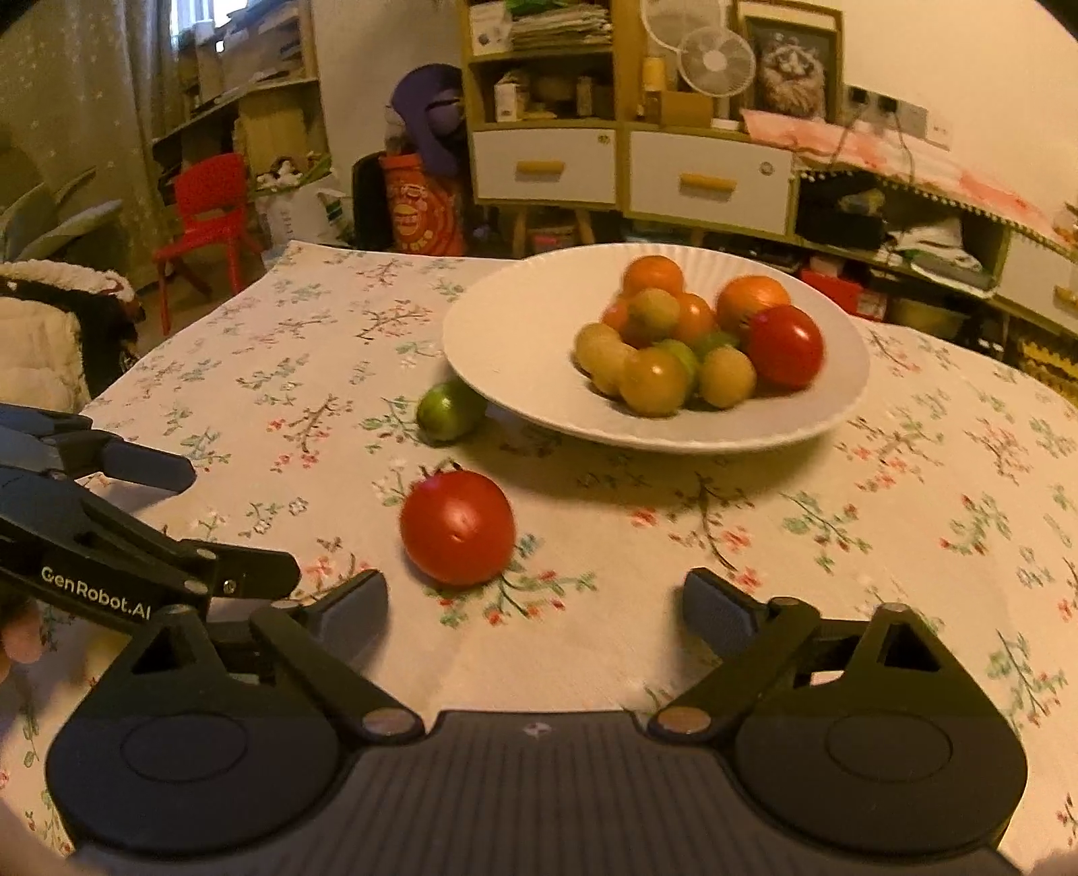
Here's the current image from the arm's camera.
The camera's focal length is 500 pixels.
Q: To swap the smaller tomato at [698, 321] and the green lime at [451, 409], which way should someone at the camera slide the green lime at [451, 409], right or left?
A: right
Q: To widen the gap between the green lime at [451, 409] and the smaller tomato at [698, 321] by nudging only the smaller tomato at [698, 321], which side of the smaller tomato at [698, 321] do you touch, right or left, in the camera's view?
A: left
